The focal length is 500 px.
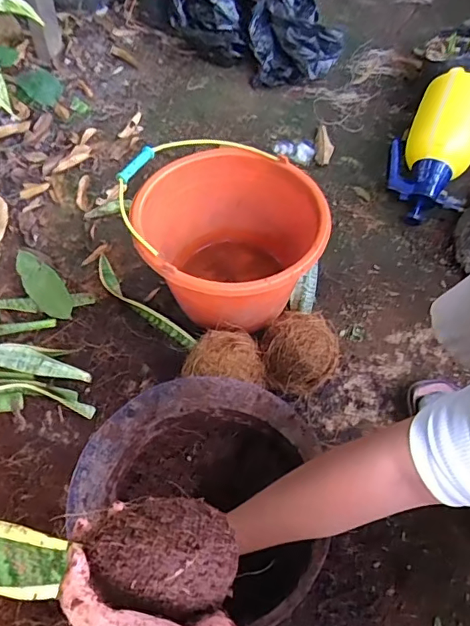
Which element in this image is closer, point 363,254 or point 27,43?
point 363,254

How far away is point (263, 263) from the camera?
89.5 centimetres

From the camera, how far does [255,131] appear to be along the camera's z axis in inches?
43.36

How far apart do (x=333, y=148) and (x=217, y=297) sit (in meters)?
0.540

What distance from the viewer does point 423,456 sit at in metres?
0.341

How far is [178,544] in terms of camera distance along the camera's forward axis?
0.283 m

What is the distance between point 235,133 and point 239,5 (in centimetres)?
31.2

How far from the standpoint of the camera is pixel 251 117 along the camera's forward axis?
1111mm

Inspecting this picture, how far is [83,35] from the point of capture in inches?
48.36

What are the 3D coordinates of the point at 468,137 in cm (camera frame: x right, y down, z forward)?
(42.3, -31.7, 91.4)

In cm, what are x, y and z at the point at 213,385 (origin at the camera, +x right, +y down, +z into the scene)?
(-2.3, 7.9, 53.5)

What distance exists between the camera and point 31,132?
3.467 feet

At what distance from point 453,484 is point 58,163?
37.63 inches

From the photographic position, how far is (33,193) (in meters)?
0.997

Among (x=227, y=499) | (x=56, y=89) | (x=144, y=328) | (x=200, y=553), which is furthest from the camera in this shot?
(x=56, y=89)

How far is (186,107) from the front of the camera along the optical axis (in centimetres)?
113.1

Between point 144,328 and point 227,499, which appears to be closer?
point 227,499

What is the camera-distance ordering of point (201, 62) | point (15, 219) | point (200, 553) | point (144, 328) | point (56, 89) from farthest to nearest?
point (201, 62) → point (56, 89) → point (15, 219) → point (144, 328) → point (200, 553)

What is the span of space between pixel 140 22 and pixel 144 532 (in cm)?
128.9

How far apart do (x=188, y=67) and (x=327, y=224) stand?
73.1 cm

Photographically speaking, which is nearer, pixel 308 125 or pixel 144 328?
pixel 144 328

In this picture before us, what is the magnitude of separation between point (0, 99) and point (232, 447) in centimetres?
60.1

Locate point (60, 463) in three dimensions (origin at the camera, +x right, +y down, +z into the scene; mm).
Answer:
(-253, 220, 715)
